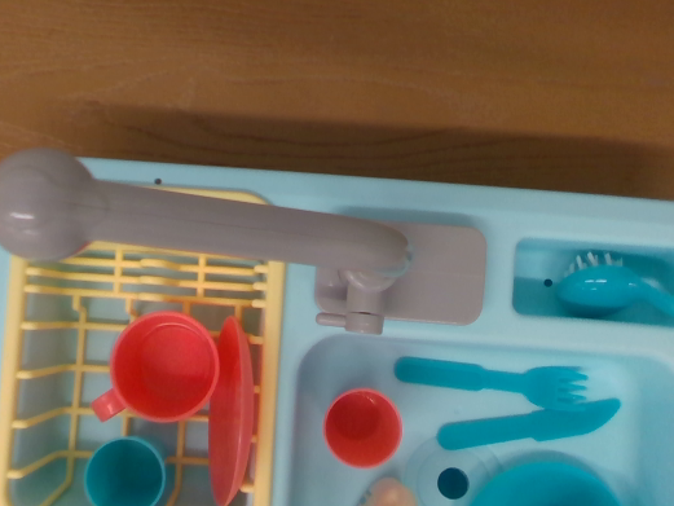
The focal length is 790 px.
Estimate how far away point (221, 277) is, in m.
0.447
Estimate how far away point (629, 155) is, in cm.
51.2
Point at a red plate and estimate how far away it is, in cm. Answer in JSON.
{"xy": [230, 410], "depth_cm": 40.6}
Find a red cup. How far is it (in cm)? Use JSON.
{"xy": [163, 365], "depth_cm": 45.8}
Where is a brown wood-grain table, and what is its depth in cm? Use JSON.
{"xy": [234, 55], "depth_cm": 52.0}
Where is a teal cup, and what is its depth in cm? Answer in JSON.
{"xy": [124, 478], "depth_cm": 44.3}
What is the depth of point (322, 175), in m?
0.418
